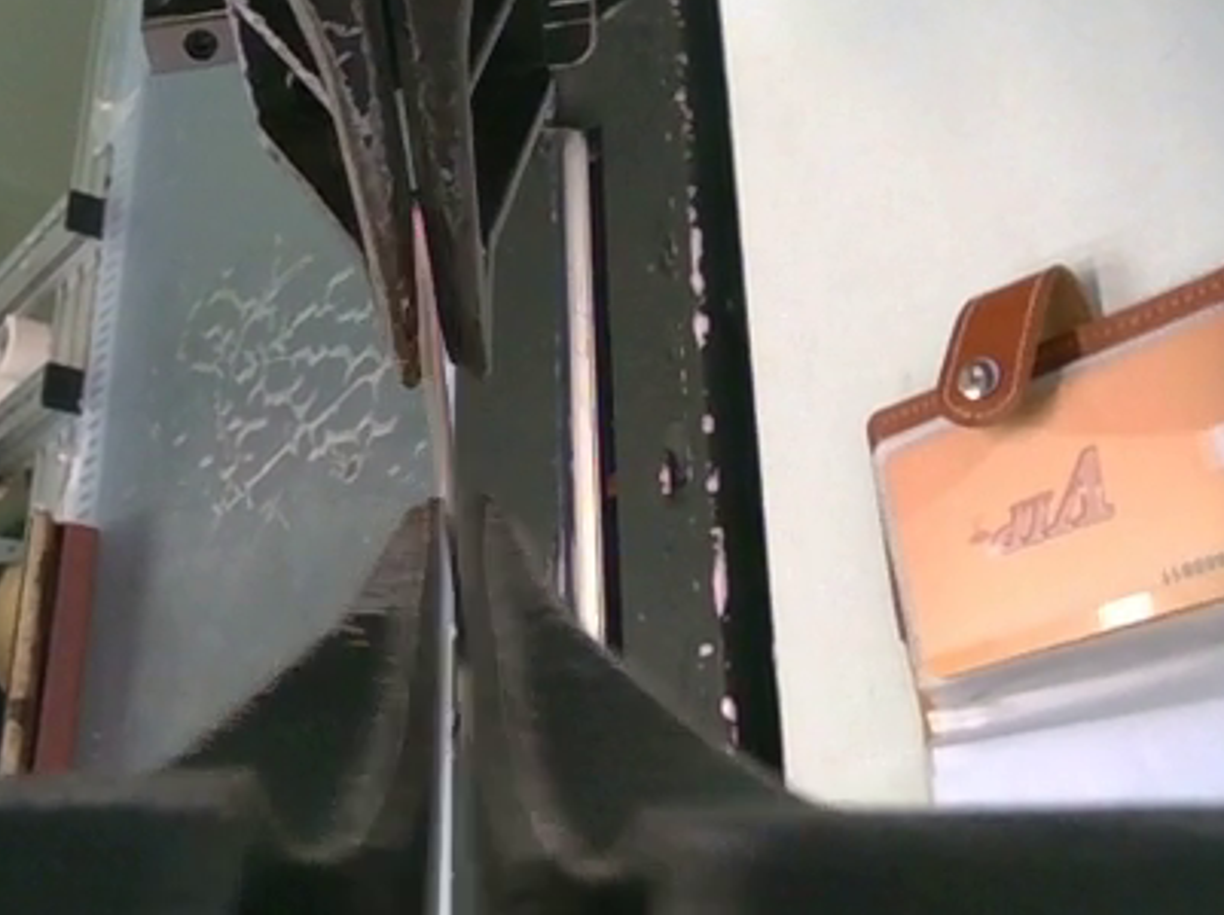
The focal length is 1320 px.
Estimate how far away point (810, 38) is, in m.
0.384
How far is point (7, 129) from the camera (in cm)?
173.1
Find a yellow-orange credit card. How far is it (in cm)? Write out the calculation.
Pixel: (1100, 513)
Edge pixels: (1046, 387), (1129, 623)
Span in pixels = √((1129 − 1046)² + (623 − 387)²) = 250 px
Actual span ≈ 5.3 cm
Depth = focal length × actual span / span in pixels = 1320 × 5.3 / 250 = 28.0 cm
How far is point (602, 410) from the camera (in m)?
0.417
